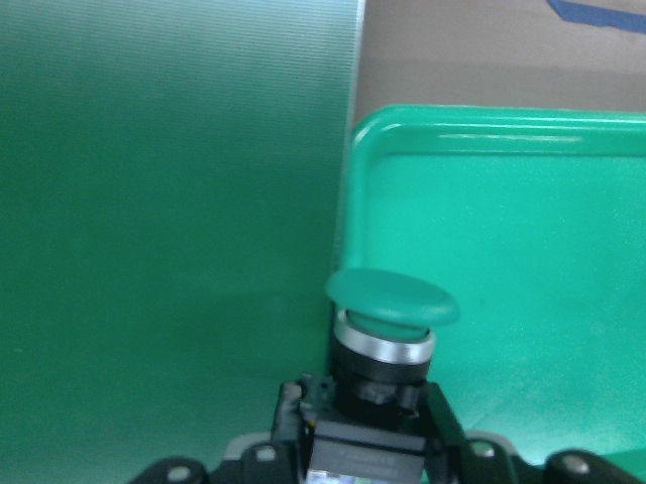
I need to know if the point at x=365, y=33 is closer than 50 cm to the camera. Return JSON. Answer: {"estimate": true}
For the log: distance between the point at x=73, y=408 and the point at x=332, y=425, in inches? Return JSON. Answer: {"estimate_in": 3.8}
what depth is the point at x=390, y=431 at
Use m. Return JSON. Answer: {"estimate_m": 0.132}
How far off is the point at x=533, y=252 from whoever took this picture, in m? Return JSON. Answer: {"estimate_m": 0.266}
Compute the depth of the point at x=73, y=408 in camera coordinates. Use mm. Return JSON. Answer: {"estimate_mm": 164}
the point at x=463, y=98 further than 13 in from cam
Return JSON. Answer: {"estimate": false}
